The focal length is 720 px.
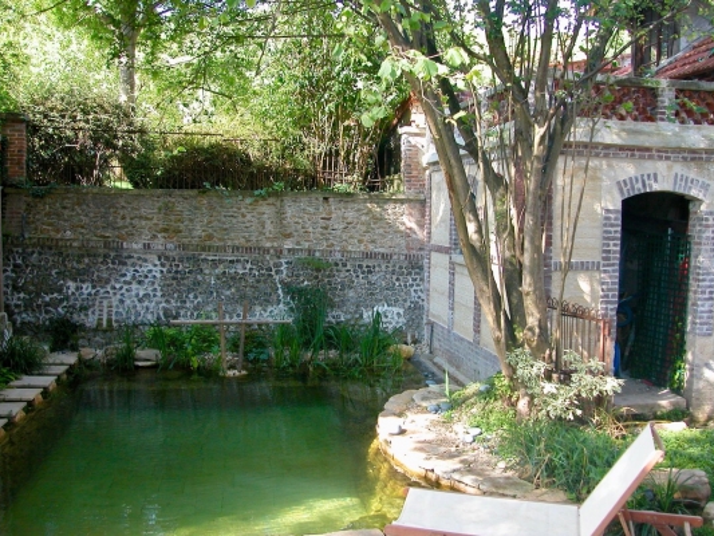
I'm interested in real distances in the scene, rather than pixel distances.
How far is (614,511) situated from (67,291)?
38.6 feet

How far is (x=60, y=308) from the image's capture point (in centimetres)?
1385

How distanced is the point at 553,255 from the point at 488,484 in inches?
126

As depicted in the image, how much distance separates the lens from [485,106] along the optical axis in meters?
9.70

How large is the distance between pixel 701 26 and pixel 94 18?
965cm

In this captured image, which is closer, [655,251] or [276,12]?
[276,12]

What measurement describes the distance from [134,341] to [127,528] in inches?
291

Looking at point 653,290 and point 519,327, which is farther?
point 653,290

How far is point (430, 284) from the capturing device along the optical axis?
44.4 feet

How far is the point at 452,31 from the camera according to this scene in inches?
281

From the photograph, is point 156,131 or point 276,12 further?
point 156,131

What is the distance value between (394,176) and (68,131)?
6.47 m

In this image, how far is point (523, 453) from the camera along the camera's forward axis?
6839mm

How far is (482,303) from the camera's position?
7860 mm

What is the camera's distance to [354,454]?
827 centimetres

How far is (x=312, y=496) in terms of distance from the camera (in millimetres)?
7062

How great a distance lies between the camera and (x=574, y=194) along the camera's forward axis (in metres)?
8.63

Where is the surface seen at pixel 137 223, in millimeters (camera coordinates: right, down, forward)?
(-4221, -862, 13911)

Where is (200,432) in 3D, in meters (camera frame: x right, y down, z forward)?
(-1.99, 2.09, 9.20)

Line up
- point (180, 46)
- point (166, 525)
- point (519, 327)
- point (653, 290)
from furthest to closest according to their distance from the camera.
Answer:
1. point (180, 46)
2. point (653, 290)
3. point (519, 327)
4. point (166, 525)

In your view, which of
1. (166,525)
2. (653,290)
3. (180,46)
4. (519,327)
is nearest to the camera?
(166,525)

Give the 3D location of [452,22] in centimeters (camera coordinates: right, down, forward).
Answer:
(101, -261, 764)

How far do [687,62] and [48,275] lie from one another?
11.5 meters
